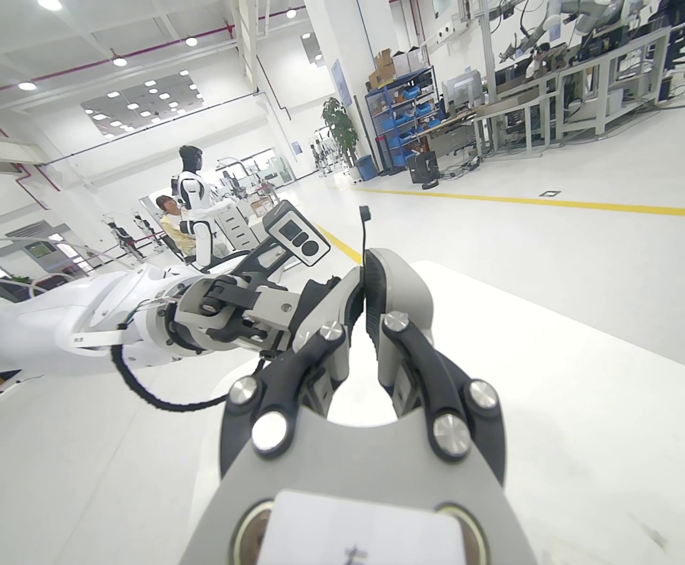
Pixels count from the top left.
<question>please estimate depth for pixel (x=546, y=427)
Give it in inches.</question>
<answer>10.5 inches.</answer>
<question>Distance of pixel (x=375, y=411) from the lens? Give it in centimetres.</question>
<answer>34.8 centimetres or so.</answer>
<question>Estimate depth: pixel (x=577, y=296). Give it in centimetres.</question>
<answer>Estimated at 116.3 centimetres.</answer>
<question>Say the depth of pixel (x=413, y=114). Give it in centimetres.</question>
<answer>That's 413.2 centimetres.</answer>
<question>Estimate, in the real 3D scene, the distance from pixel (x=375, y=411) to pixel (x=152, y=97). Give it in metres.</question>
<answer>Somewhere around 7.703 metres.</answer>
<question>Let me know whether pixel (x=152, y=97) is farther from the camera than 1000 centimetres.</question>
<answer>no</answer>
